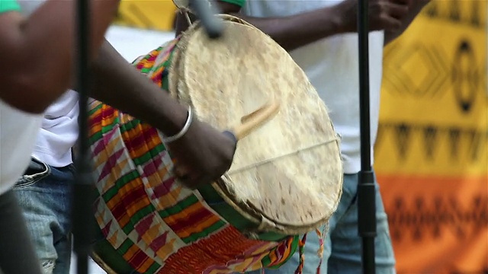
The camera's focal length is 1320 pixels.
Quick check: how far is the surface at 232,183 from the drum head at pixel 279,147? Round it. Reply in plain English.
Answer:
The straight-line distance between the surface at 232,183 and the drum head at pixel 279,147 is 0.2 m.
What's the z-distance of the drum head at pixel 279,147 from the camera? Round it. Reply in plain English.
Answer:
The estimated depth of the drum head at pixel 279,147 from the camera is 2.5 m.
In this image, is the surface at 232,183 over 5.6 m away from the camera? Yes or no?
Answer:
No.
